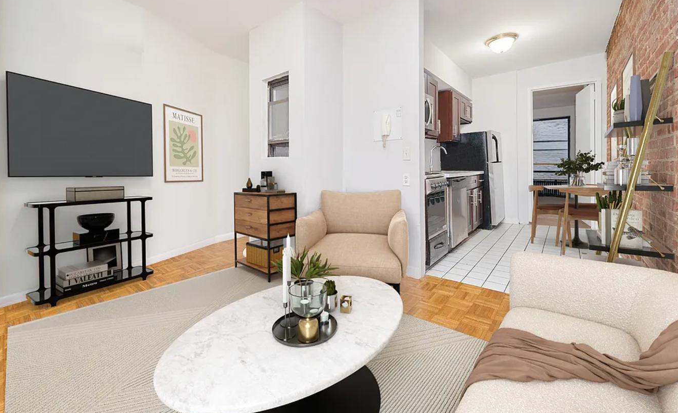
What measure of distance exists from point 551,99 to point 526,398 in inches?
288

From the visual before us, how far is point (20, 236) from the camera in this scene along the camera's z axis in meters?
2.48

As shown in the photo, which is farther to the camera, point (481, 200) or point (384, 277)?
point (481, 200)

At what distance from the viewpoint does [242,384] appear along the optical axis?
0.92 meters

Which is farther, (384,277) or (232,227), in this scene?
(232,227)

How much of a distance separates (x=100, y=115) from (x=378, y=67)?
8.63ft

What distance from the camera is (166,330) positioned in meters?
2.00

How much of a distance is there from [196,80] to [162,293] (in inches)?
107

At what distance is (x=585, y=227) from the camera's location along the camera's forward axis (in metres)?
5.04

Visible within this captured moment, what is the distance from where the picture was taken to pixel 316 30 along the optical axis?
10.2ft

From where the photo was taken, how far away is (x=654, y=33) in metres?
2.01

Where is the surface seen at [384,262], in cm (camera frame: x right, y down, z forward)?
(31, 38, 219)

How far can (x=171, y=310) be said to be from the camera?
2286 mm

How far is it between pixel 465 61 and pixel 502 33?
995mm

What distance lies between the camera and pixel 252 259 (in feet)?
10.5

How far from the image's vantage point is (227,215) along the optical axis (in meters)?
4.64

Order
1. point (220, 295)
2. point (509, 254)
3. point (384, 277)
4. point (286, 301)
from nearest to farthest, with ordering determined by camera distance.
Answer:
point (286, 301) < point (384, 277) < point (220, 295) < point (509, 254)

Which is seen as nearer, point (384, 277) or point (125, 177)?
point (384, 277)

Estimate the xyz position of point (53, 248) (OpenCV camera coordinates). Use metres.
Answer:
(-2.17, 0.32, 2.39)

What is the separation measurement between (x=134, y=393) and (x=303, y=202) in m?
1.99

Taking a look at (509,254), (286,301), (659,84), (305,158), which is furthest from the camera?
(509,254)

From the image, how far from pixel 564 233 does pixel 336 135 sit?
2671 mm

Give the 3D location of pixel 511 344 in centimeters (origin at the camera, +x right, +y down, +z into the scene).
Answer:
(57, 45, 106)
